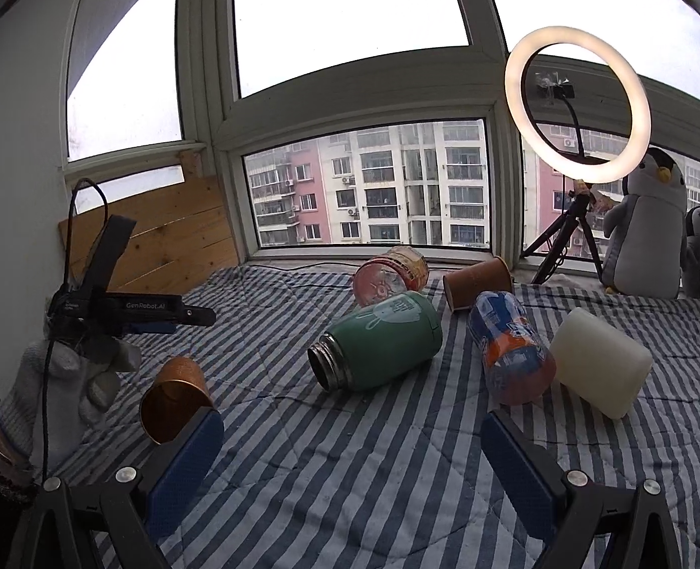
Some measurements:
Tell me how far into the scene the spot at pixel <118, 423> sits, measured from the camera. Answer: 0.255 metres
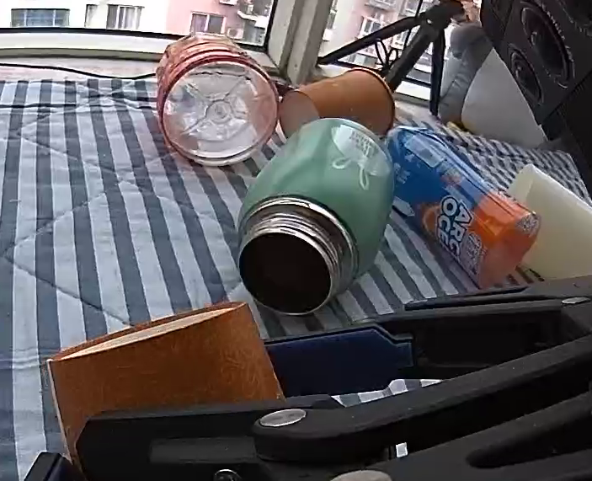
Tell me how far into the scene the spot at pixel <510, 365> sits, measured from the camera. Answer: 0.075 metres
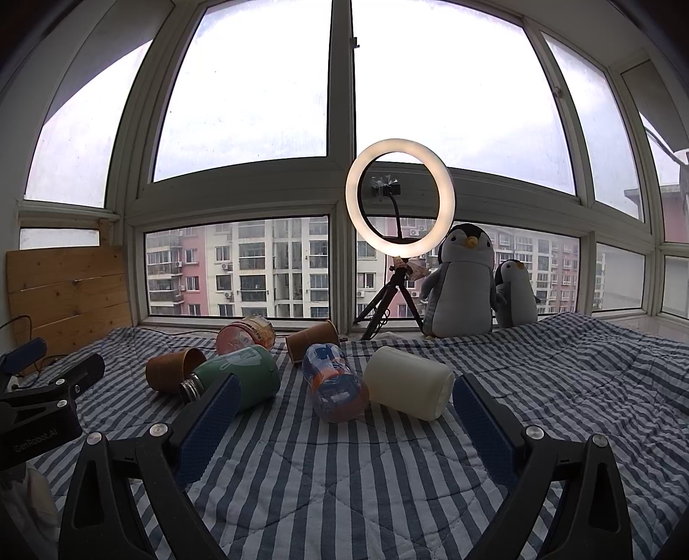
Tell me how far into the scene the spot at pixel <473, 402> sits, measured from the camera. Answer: 0.088 metres
